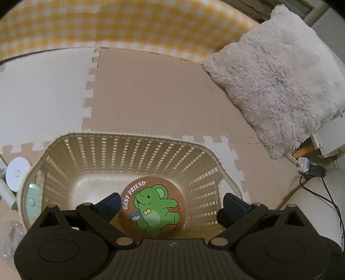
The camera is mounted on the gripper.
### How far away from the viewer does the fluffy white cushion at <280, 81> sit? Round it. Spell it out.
twenty-nine centimetres

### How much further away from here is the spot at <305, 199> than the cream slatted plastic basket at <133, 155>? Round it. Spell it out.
nine centimetres

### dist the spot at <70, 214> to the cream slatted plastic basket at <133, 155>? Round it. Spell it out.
eleven centimetres

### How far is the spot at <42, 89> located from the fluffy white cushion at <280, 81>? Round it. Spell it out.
fifty-two centimetres

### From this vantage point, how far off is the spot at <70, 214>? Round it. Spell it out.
eight centimetres

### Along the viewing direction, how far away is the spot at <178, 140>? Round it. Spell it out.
sixteen centimetres

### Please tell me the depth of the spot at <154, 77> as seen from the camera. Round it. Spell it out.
thirty-three centimetres

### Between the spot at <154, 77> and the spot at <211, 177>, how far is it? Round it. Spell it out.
twenty-seven centimetres

